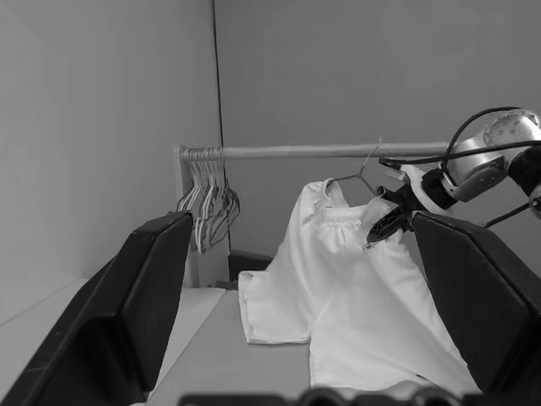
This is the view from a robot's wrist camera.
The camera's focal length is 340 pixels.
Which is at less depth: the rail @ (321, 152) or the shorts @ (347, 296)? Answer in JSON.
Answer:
{"answer": "shorts"}
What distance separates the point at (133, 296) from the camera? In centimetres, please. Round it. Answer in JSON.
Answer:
{"answer_cm": 6}
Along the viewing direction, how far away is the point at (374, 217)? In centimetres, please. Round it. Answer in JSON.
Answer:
{"answer_cm": 50}
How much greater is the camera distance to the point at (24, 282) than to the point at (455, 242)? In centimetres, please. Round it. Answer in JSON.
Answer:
{"answer_cm": 57}
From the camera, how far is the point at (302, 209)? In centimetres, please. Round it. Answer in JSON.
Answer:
{"answer_cm": 60}
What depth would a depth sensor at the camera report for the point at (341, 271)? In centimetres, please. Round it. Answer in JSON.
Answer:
{"answer_cm": 55}
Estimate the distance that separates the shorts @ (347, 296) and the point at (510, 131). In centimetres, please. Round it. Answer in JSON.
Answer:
{"answer_cm": 33}
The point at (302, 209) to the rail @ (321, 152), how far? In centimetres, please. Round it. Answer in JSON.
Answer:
{"answer_cm": 15}
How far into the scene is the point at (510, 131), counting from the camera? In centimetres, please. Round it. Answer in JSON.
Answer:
{"answer_cm": 36}
